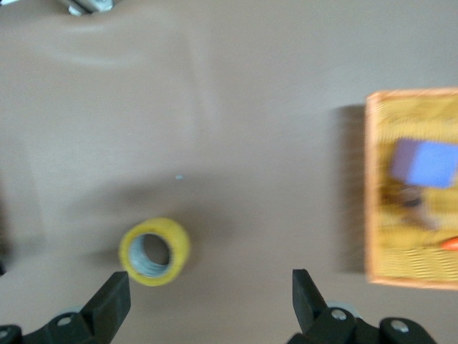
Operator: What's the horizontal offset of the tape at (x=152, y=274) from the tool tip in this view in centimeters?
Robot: That's 12.5 centimeters to the left.
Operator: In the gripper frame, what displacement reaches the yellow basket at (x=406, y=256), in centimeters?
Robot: The hand-frame displacement from the fingertips to the yellow basket at (x=406, y=256) is 29.7 centimeters to the right, 10.6 centimeters down and 26.6 centimeters forward.
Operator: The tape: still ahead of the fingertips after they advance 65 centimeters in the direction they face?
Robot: no
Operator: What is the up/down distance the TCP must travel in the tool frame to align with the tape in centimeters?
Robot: 15.5 centimeters down.
